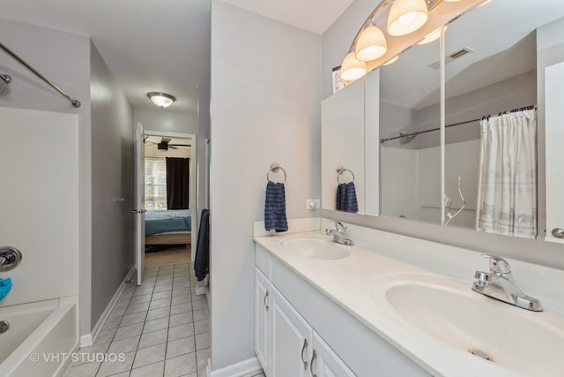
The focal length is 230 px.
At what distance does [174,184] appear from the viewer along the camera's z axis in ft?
20.6

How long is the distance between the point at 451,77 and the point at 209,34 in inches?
71.9

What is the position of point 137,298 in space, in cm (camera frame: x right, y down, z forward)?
(-162, 124, 257)

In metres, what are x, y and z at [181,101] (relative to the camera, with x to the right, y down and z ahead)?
(-1.52, -1.30, 3.44)

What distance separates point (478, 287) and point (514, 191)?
0.35m

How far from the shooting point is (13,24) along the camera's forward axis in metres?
1.72

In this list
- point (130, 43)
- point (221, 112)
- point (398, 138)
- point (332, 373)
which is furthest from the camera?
point (130, 43)

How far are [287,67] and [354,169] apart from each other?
91 cm

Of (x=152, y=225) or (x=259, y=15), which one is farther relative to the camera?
(x=152, y=225)

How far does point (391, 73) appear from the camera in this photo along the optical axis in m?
1.24

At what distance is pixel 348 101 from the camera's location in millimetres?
1493

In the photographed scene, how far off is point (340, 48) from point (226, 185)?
1.28 m

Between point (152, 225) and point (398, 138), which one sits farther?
point (152, 225)

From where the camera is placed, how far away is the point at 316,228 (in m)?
1.81

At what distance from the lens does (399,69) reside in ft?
3.95

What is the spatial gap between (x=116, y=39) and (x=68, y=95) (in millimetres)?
647

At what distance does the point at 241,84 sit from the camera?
1.54 metres

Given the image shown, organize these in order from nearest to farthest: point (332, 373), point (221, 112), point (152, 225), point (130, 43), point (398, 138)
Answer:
point (332, 373)
point (398, 138)
point (221, 112)
point (130, 43)
point (152, 225)

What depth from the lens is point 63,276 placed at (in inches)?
69.7

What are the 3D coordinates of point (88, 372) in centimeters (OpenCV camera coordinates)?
(-132, 125, 156)

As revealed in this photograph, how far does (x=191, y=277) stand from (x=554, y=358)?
11.0ft

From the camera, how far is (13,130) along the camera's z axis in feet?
5.45

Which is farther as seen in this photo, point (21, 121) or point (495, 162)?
point (21, 121)
